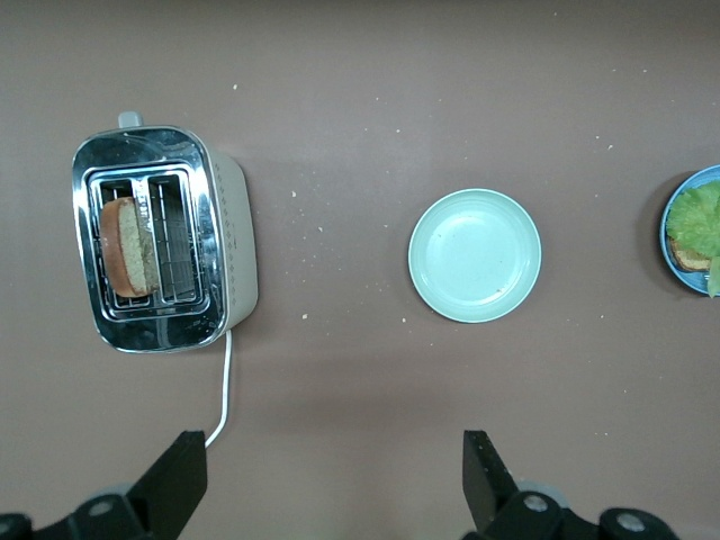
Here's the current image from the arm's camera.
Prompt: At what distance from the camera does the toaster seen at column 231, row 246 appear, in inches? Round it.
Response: 20 inches.

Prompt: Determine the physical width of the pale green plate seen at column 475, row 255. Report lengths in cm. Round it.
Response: 20 centimeters.

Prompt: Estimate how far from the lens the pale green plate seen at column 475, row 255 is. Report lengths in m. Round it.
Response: 0.66 meters.

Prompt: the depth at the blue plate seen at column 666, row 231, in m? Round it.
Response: 0.65 meters.

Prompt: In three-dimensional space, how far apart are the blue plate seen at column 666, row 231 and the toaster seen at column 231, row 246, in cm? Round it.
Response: 63 centimeters.

